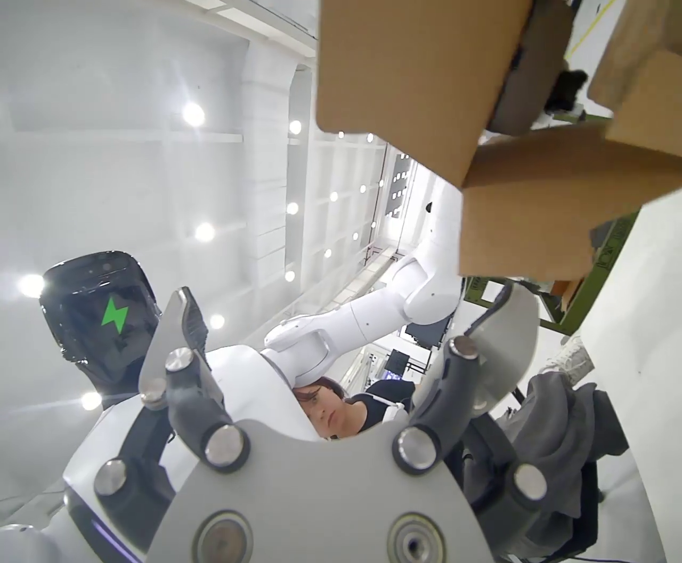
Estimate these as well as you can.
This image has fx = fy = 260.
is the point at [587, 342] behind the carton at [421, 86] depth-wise yes
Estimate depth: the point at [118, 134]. 254.4 cm
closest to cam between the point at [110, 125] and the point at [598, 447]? the point at [598, 447]
